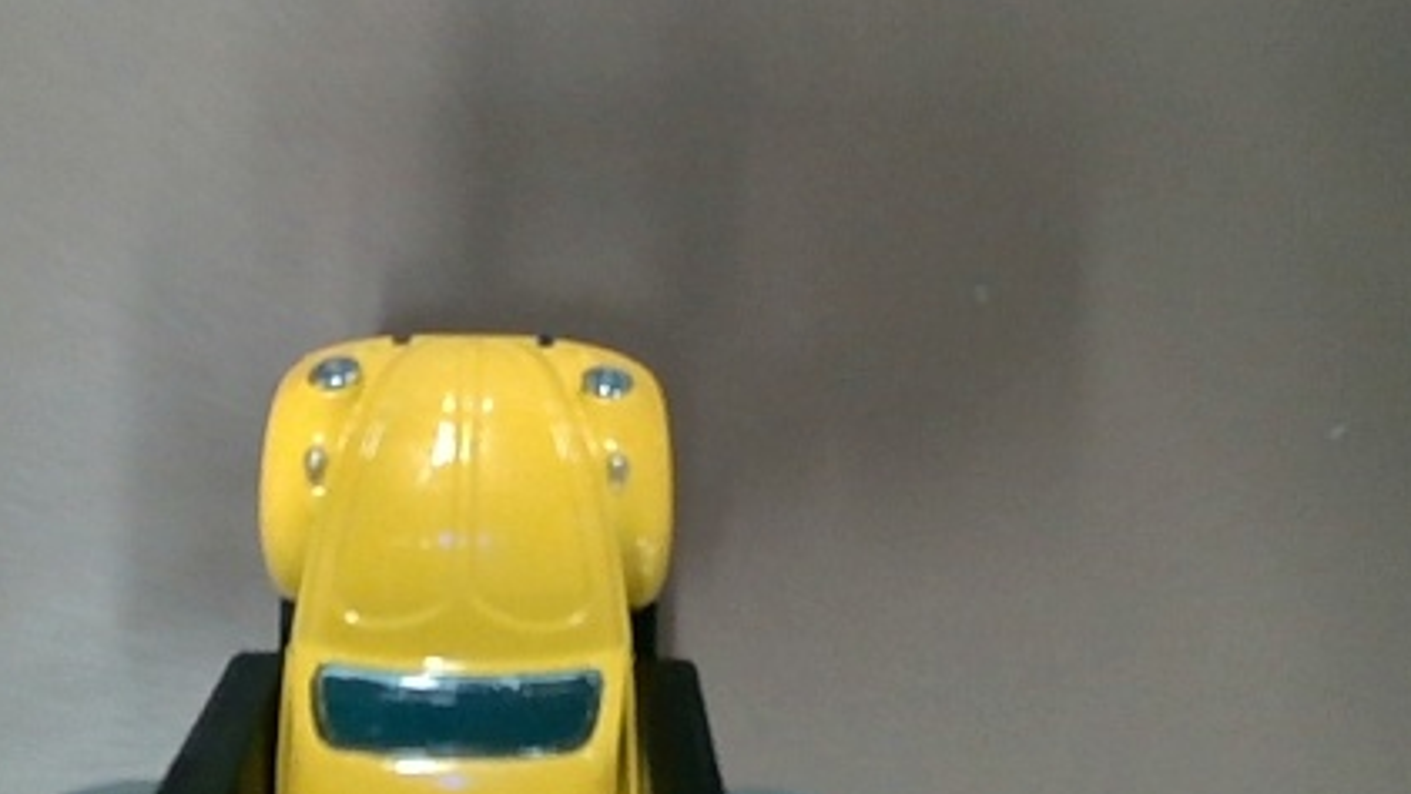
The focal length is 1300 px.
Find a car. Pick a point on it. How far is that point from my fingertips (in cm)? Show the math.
Where the fingertips would meet: at (469, 731), depth ≈ 16.4 cm
Car: at (457, 587), depth ≈ 13.6 cm
Forward = object depth - fingertip depth = 13.6 - 16.4 = -2.8 cm
Right of the fingertips ≈ 0.1 cm
Down from the fingertips ≈ -2.5 cm
Straight-line distance = sqrt(forward^2 + right^2 + down^2) = sqrt((-2.8)^2 + 0.1^2 + (-2.5)^2) = 3.8 cm
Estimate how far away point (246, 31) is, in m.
0.20
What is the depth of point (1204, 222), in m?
0.21
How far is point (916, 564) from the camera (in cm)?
20.1
